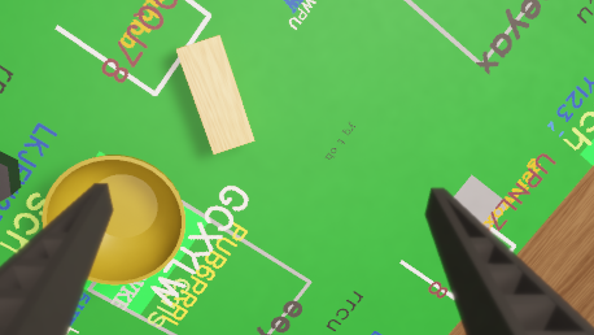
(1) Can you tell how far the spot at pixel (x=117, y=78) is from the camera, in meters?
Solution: The camera sees the spot at pixel (x=117, y=78) at a depth of 0.355 meters.
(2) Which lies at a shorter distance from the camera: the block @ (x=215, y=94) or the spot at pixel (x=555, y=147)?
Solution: Measured from the camera, the closer of the block @ (x=215, y=94) and the spot at pixel (x=555, y=147) is the block @ (x=215, y=94).
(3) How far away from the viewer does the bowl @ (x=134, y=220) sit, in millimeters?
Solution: The bowl @ (x=134, y=220) has a depth from the camera of 383 millimeters.
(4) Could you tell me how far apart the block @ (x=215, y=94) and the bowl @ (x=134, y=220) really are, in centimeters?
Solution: The estimated distance from the bowl @ (x=134, y=220) to the block @ (x=215, y=94) is 12.5 centimeters.
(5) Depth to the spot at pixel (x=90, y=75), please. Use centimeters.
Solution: The camera sees the spot at pixel (x=90, y=75) at a depth of 35.1 centimeters.
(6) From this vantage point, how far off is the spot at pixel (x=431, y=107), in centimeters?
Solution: The range from the camera to the spot at pixel (x=431, y=107) is 40.7 centimeters.
